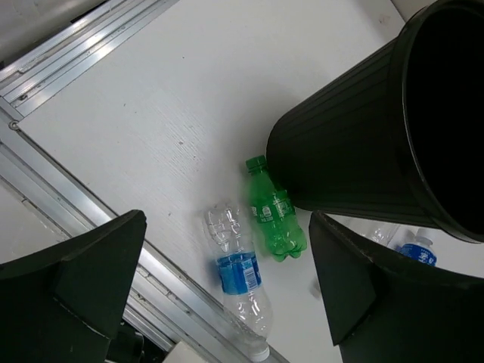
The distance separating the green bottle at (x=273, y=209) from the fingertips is 27.6 centimeters.
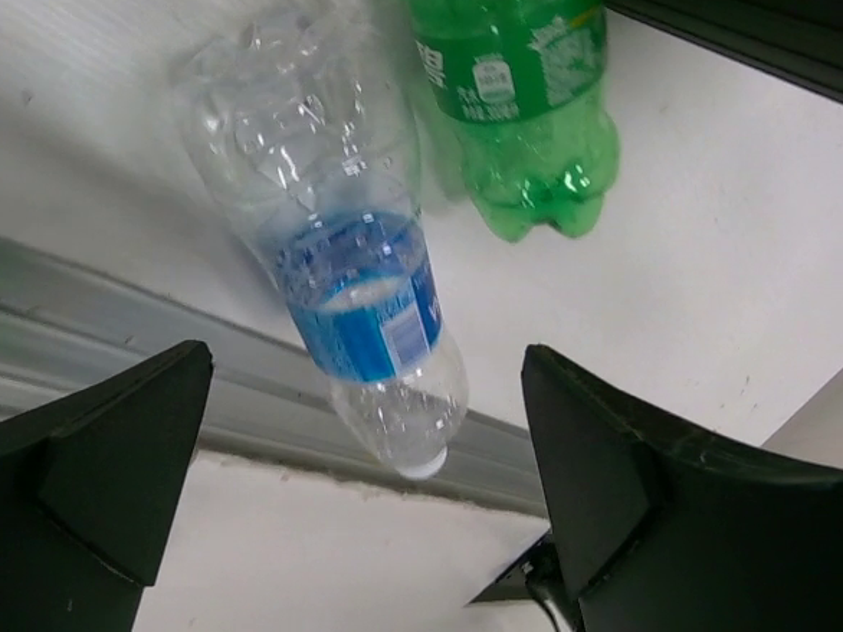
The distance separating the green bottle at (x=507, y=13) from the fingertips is 10.3 centimeters.
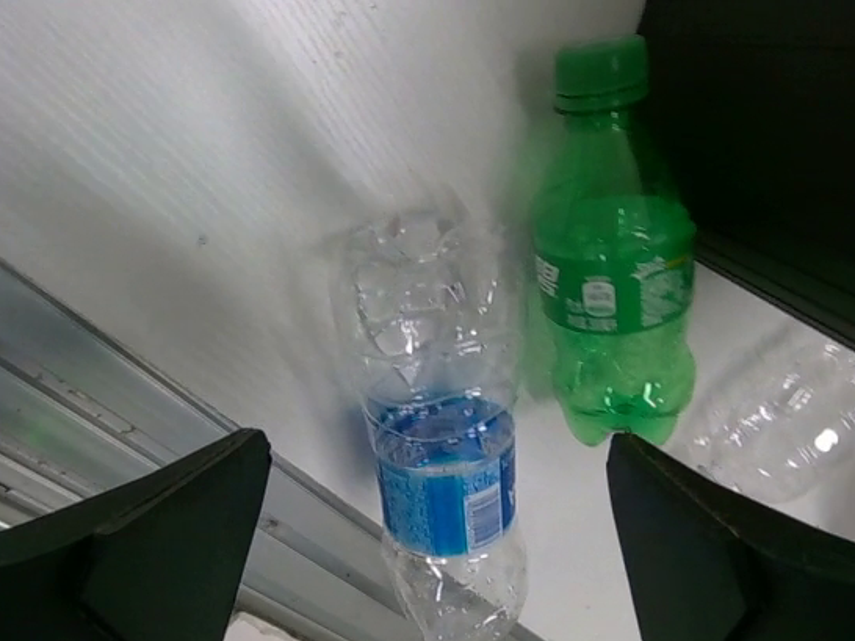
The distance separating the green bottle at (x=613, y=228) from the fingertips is 10.7 centimeters.
